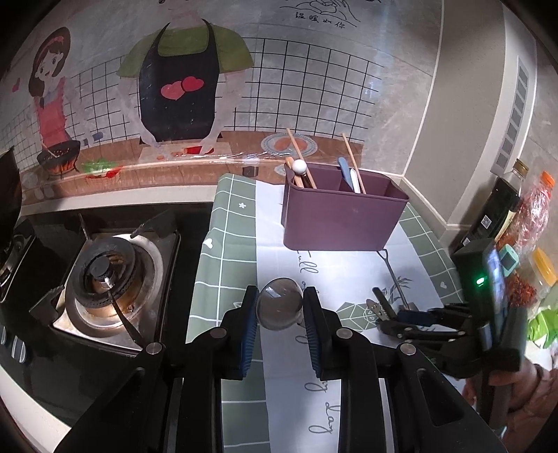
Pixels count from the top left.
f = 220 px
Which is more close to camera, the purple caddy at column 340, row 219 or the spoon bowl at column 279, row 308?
The spoon bowl.
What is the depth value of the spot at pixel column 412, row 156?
About 44.8 centimeters.
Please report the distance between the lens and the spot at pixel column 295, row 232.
About 30.5 centimeters.
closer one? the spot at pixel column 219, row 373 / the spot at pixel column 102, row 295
The spot at pixel column 219, row 373.
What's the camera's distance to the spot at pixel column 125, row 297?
About 20.6 centimeters.
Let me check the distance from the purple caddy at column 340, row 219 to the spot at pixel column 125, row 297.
About 30.4 centimeters.
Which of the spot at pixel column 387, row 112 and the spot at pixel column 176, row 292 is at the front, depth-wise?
The spot at pixel column 176, row 292.
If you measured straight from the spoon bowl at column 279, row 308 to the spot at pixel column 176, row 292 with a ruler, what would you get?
About 18.7 centimeters.
